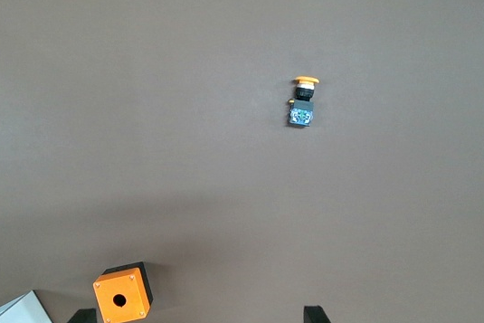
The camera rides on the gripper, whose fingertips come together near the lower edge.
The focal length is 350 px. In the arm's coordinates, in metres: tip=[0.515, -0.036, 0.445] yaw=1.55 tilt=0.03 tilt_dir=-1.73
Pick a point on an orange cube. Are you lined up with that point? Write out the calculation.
Orange cube: pixel (122, 294)
Spot straight below the gripper: (223, 191)
Gap right in the image ≈ -0.165 m
Gap up in the image ≈ -0.159 m
Image right, in the arm's axes = (cos(yaw), sin(yaw)) = (cos(1.55), sin(1.55)) = (0.021, 1.000)
Image up, in the arm's axes = (-sin(yaw), cos(yaw)) = (-1.000, 0.021)
Move = gap right · image right + gap up · image up = -0.165 · (0.021, 1.000) + (-0.159) · (-1.000, 0.021) = (0.156, -0.168) m
Target = tip + move = (0.515, -0.036) + (0.156, -0.168) = (0.671, -0.204) m
Length of the move = √(0.156² + (-0.168)²) = 0.229 m
Lined up (within 0.02 m)? 0.229 ≥ 0.02, so no
